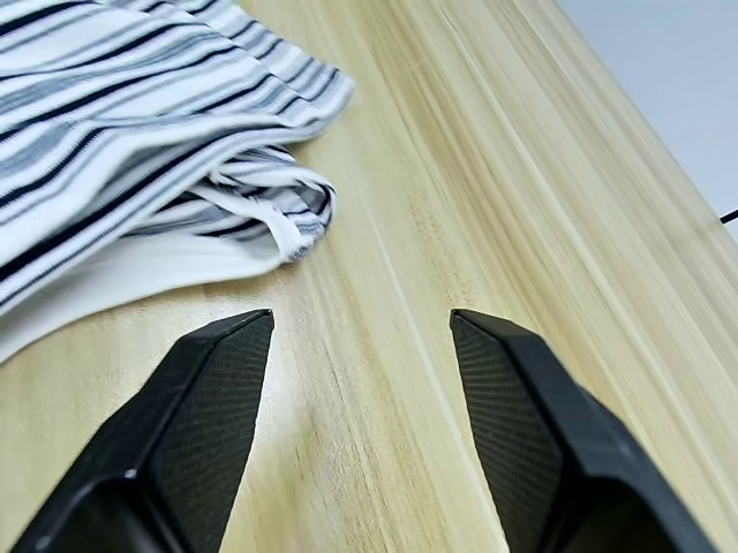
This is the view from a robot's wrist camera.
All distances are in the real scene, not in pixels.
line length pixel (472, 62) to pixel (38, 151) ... 37.7 centimetres
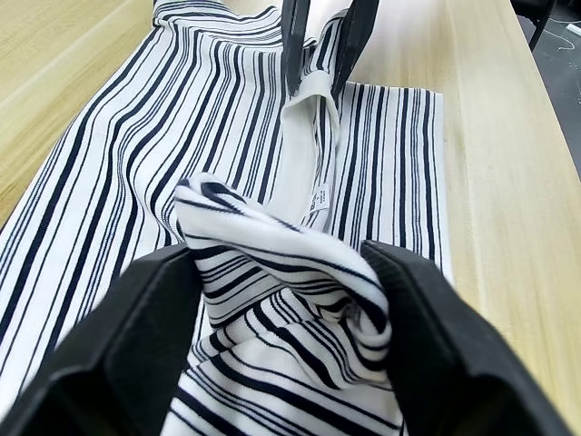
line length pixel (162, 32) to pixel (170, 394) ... 27.6 centimetres
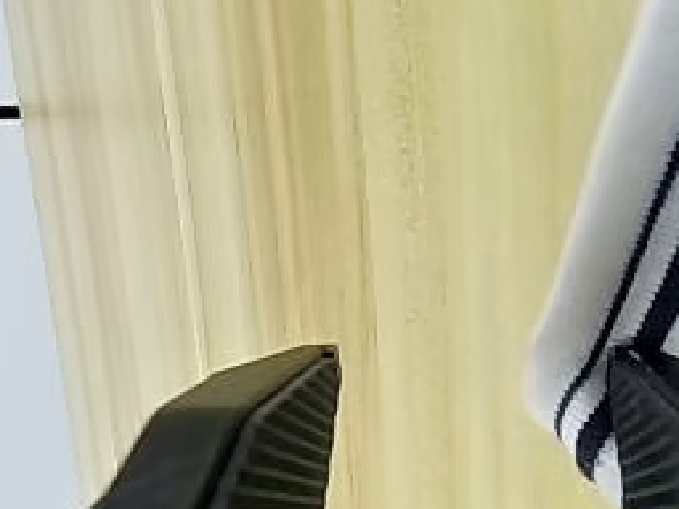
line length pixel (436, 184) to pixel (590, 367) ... 4.5 centimetres
